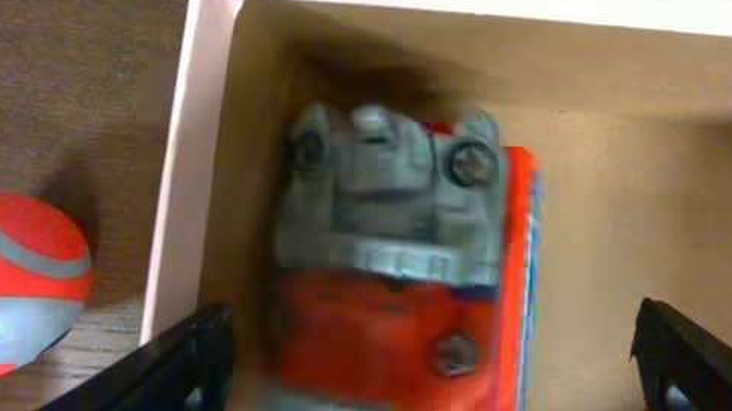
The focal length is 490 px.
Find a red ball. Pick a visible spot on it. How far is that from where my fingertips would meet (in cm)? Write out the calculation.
Where the fingertips would meet: pixel (421, 330), depth ≈ 9.5 cm
Red ball: pixel (5, 281), depth ≈ 14.3 cm
Ahead = object depth - fingertip depth = 14.3 - 9.5 = 4.8 cm
Right of the fingertips ≈ -12.2 cm
Down from the fingertips ≈ 0.4 cm
Distance = √(ahead² + right² + down²) = √(4.8² + (-12.2)² + 0.4²) = 13.1 cm
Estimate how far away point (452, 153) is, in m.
0.125
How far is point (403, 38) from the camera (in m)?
0.113
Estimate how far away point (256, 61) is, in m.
0.110
